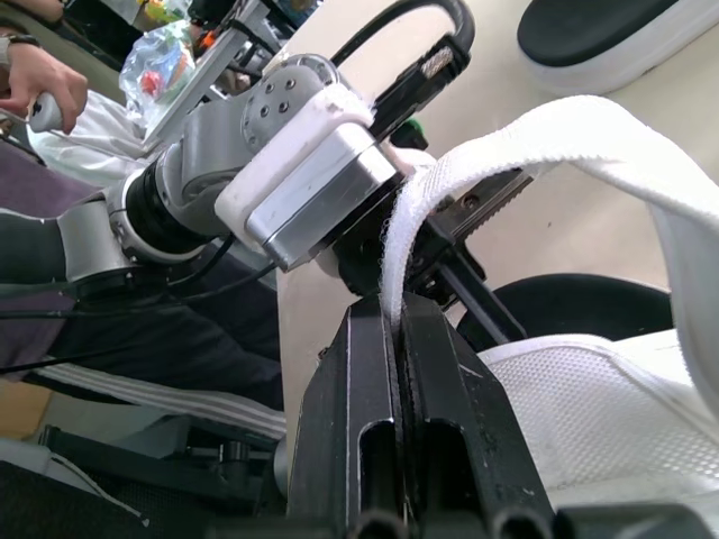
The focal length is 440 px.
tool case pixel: Tool case not found
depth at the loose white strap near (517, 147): 75 mm
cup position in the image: Not in frame
